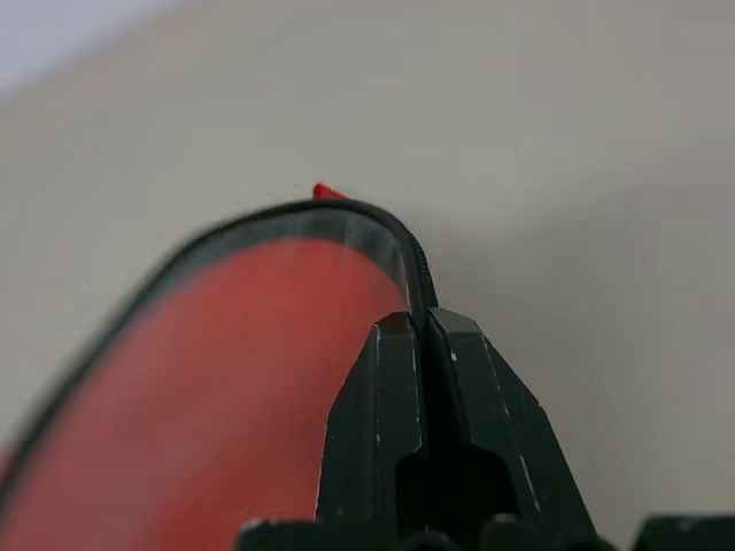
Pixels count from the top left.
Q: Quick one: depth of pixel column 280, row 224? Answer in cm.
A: Roughly 16.6 cm
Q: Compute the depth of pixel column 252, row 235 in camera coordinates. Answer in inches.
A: Roughly 6.7 in
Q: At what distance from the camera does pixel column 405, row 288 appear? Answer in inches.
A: Roughly 4.1 in
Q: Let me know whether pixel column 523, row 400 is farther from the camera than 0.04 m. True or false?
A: True
